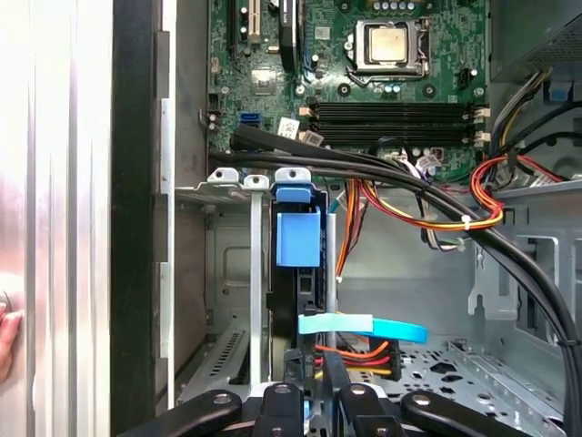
more remote of pixel (x=276, y=370) and pixel (x=87, y=180) - pixel (x=87, y=180)
pixel (x=83, y=66) camera depth - 336 millimeters
lens-to-pixel (x=228, y=122) distance - 317 millimeters
depth to pixel (x=106, y=116) - 336 millimeters
